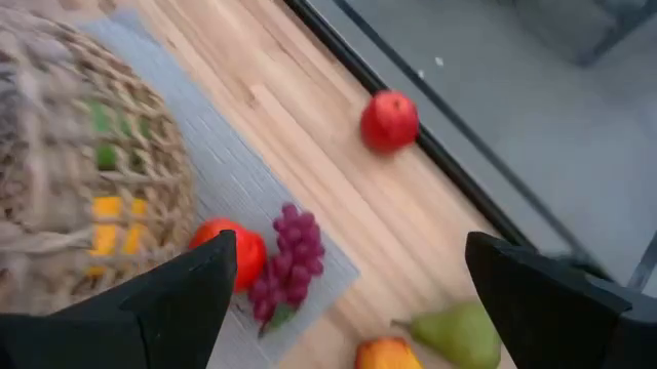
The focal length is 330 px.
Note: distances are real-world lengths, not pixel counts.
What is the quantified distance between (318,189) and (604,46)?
2.95 metres

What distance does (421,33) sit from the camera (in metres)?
1.94

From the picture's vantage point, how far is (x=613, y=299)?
0.06 meters

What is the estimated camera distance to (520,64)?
206.5 centimetres

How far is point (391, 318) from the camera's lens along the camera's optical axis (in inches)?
15.40

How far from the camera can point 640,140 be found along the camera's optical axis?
80.84 inches

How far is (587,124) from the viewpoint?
6.540 ft

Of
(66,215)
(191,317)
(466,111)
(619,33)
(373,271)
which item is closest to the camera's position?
(191,317)

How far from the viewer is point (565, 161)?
5.944ft

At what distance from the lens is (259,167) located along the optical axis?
0.43 m

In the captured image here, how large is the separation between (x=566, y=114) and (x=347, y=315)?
222.0 cm

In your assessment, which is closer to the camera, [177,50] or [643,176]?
[177,50]

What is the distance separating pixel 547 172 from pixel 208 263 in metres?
2.05

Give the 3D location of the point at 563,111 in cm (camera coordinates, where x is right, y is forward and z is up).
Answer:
(143.2, 198.7, 45.7)

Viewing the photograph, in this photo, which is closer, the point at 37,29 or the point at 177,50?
the point at 37,29

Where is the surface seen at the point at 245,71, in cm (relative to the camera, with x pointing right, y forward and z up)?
(-11.6, 48.3, 16.8)

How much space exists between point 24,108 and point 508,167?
73.59 inches

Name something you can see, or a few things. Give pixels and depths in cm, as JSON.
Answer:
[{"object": "red-orange fruit", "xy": [248, 256], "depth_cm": 31.9}, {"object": "green pear", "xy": [457, 333], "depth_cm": 33.9}, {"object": "purple grapes", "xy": [288, 268], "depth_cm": 34.0}]
